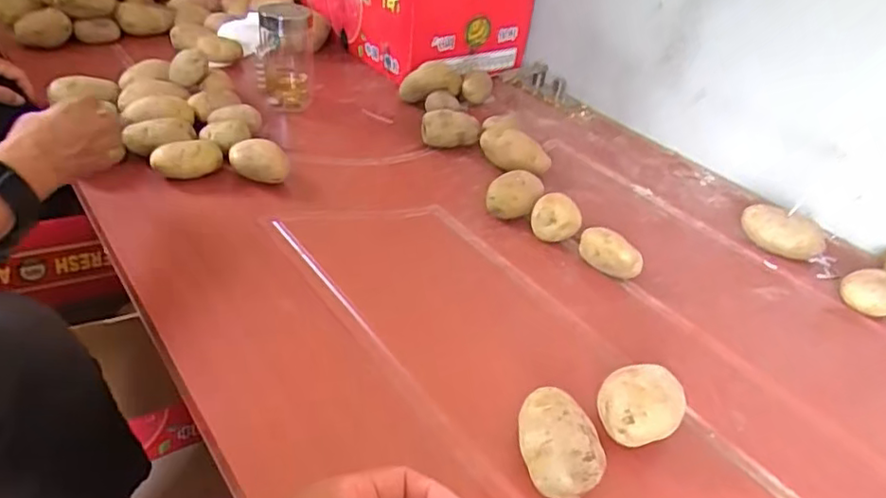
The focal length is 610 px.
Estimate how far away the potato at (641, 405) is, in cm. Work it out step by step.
Opposite edges: (596, 405), (687, 405)
Actual size ≈ 7.3 cm
Size in the image = 687 − 596 = 91 px
Depth = focal length × actual size / size in the image = 610 × 7.3 / 91 = 48.9 cm
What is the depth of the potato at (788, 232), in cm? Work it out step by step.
Opposite edges: (740, 217), (826, 248)
Actual size ≈ 11.0 cm
Size in the image = √((826 − 740)² + (248 − 217)²) = 91 px
Depth = focal length × actual size / size in the image = 610 × 11.0 / 91 = 73.7 cm
